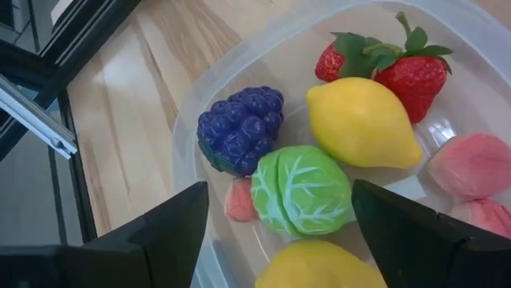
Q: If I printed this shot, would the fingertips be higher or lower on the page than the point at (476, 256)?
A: Higher.
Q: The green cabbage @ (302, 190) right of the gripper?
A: Yep.
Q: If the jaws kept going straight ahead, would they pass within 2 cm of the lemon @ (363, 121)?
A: Nope.
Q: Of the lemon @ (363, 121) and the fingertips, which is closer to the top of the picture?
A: The lemon @ (363, 121).
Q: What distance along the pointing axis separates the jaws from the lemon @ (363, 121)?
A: 1.9 cm.
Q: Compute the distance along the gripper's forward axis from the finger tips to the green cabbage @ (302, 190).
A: 0.8 cm.
